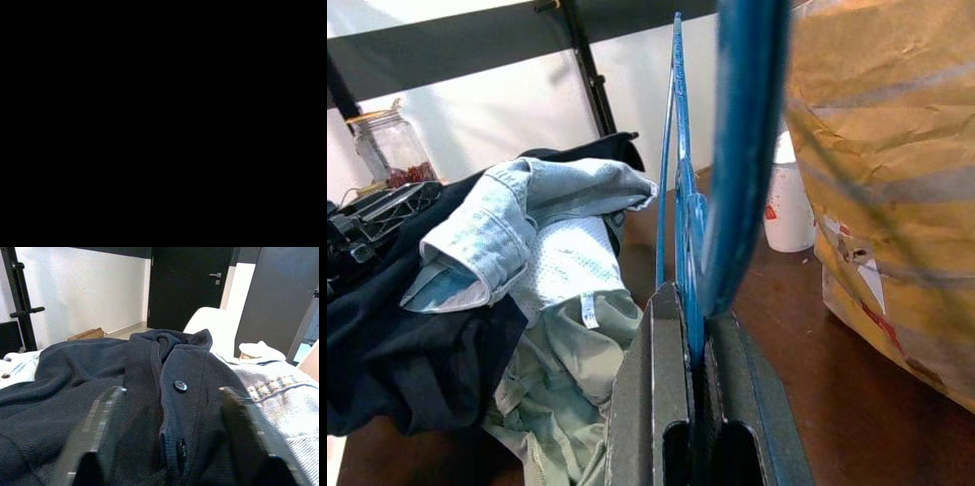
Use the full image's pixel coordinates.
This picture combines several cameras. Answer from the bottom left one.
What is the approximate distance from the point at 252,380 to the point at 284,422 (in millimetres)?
38

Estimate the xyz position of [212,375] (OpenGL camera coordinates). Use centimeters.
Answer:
(3.2, -0.6, -12.9)

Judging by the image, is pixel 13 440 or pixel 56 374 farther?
pixel 56 374

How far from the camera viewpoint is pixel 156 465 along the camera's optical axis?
8.7cm

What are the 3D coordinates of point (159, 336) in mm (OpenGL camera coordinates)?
(-2, 33, -222)

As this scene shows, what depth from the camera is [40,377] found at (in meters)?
0.201

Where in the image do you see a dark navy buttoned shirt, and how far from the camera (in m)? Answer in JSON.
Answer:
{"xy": [164, 371], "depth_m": 0.133}

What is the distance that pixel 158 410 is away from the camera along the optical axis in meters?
0.113

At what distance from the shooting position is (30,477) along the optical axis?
10.0 cm

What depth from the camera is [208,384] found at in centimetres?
12.3

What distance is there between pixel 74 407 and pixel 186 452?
0.094m

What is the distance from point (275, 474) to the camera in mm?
61

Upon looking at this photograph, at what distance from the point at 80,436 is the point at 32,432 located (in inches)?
2.38

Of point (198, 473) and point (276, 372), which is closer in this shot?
point (198, 473)

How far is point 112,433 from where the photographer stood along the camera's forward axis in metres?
0.076

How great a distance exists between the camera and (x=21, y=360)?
216mm

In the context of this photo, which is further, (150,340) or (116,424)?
(150,340)
